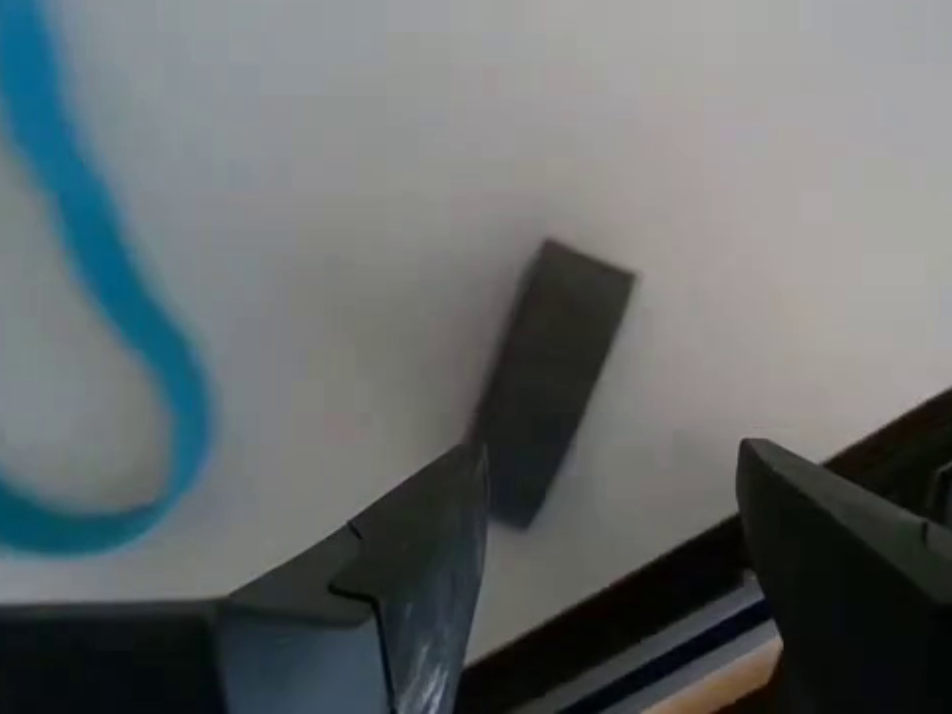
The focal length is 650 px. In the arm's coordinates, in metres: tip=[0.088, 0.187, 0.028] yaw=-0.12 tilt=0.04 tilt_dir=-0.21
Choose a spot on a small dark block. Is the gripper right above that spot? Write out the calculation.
Small dark block: at (556, 377)
Where the gripper would land: (601, 396)
Error right in the picture: about -0.010 m
Error up in the picture: about 0.005 m
Picture right, in the arm's axes = (cos(yaw), sin(yaw)) = (cos(-0.12), sin(-0.12)) = (0.993, -0.120)
Picture up, in the arm's axes = (-sin(yaw), cos(yaw)) = (0.120, 0.993)
Move = error right * picture right + error up * picture up = -0.010 * (0.993, -0.120) + 0.005 * (0.120, 0.993) = (-0.009, 0.006) m
Target = tip + move = (0.088, 0.187) + (-0.009, 0.006) = (0.079, 0.193) m
Length of the move = sqrt((-0.009)^2 + 0.006^2) = 0.011 m
Lined up (within 0.02 m)? 0.011 < 0.02, so yes
